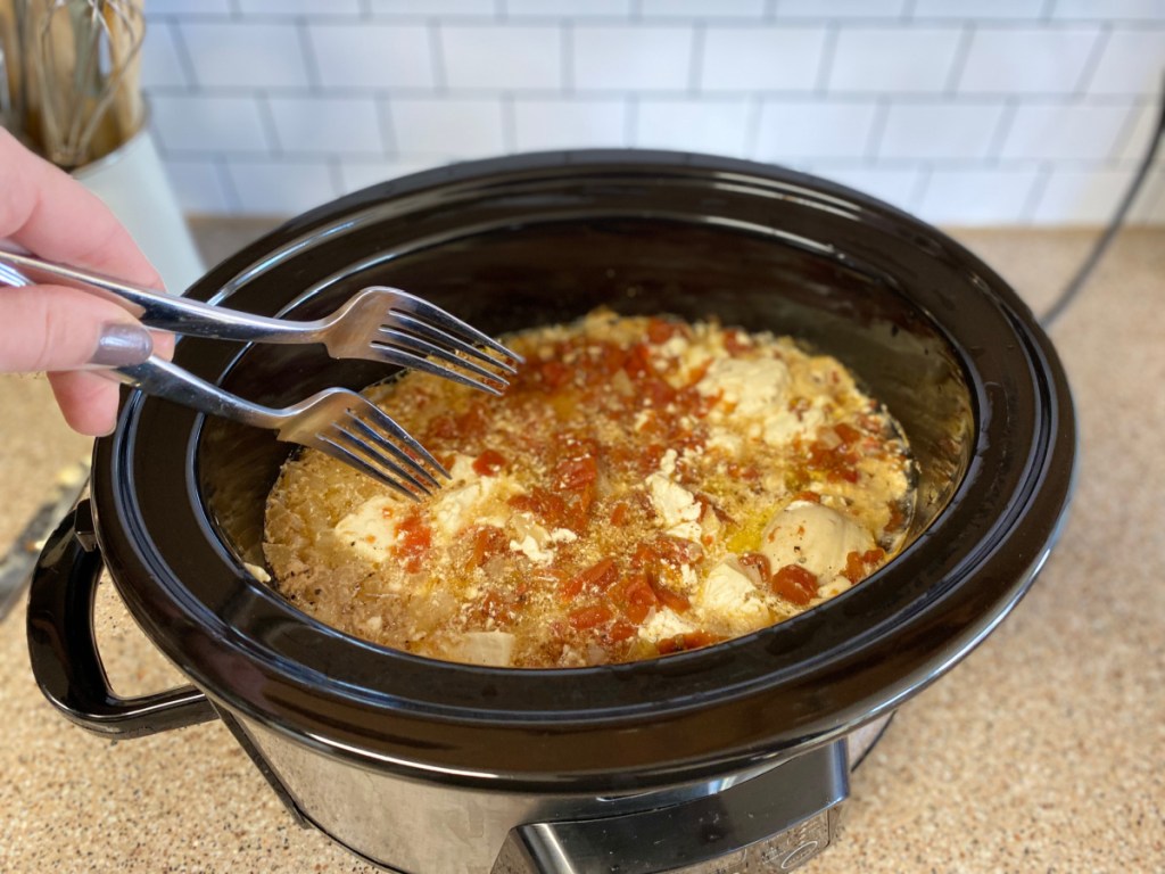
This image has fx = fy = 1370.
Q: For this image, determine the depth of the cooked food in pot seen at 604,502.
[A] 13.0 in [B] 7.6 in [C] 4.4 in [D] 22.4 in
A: [D] 22.4 in
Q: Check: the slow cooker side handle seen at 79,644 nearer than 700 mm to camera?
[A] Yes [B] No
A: [A] Yes
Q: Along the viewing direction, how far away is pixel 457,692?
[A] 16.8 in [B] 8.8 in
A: [A] 16.8 in
